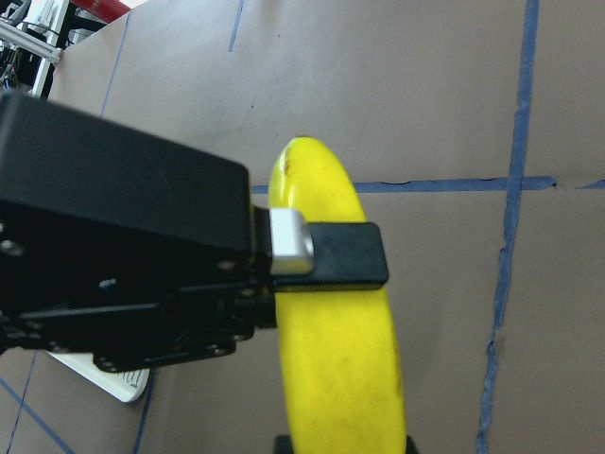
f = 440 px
The range from the camera to point <563, 216> is 289 mm.
The picture puts point <573, 96> at a depth of 304 mm.
The distance from the camera to point <36, 308> is 108 mm.
The estimated depth of point <28, 364> from the camera is 810 mm.
